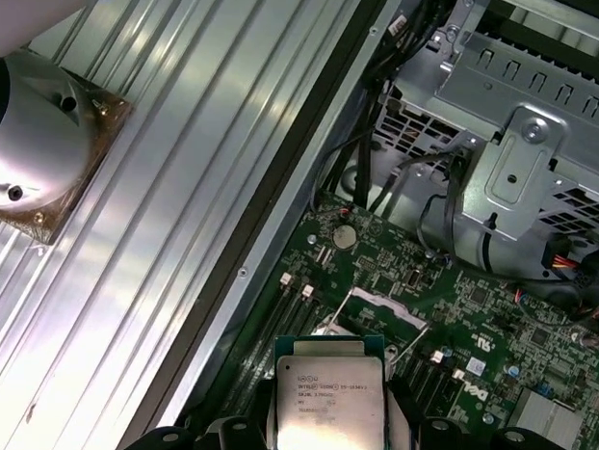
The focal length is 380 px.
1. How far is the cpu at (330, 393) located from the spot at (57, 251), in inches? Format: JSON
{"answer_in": 12.9}
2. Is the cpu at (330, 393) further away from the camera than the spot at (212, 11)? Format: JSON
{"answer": false}
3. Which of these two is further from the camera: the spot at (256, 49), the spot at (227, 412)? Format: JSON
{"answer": "spot at (256, 49)"}
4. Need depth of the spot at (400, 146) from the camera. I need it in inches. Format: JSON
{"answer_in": 13.2}
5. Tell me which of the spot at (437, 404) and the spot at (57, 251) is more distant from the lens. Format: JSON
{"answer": "spot at (57, 251)"}
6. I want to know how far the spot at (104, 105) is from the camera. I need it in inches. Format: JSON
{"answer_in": 14.5}
